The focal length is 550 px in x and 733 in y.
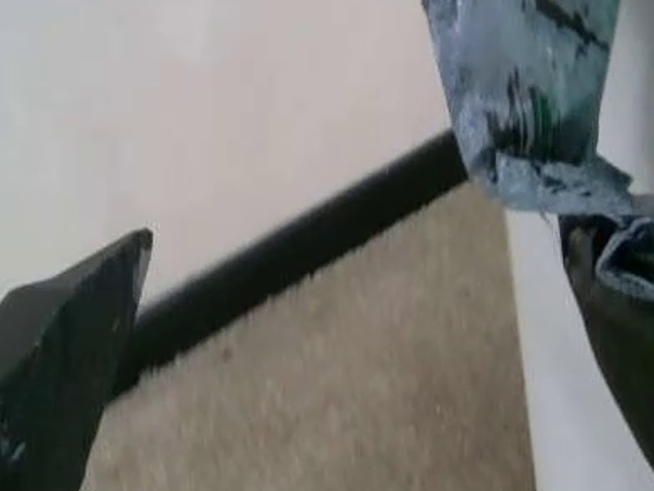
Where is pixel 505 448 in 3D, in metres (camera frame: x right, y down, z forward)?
(0.122, 0.104, 0.373)

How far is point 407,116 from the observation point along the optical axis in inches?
22.03

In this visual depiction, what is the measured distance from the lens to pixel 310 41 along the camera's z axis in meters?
0.492

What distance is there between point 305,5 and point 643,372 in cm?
42.9

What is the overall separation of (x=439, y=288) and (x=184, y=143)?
246mm

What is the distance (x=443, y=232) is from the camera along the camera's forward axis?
0.548m

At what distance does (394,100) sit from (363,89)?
1.42 inches

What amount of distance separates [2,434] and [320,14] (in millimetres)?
452

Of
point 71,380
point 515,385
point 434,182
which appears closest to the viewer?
point 71,380

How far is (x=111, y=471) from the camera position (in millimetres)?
441

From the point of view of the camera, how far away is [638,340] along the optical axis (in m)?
0.097

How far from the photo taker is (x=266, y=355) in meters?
0.492

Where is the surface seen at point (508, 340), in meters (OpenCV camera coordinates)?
(0.145, 0.057, 0.436)

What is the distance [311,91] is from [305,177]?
0.203ft

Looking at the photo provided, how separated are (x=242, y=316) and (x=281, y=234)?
0.071m

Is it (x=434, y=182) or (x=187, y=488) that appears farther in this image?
(x=434, y=182)

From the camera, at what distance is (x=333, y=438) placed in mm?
412

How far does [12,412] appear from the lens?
3.01 inches

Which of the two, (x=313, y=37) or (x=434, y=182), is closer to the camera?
(x=313, y=37)

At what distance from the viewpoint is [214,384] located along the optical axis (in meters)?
0.483

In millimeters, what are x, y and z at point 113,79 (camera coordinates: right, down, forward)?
(-169, -98, 429)

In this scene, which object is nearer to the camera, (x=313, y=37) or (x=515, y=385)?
(x=515, y=385)

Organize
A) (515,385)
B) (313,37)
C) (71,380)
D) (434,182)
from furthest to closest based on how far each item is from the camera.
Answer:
1. (434,182)
2. (313,37)
3. (515,385)
4. (71,380)
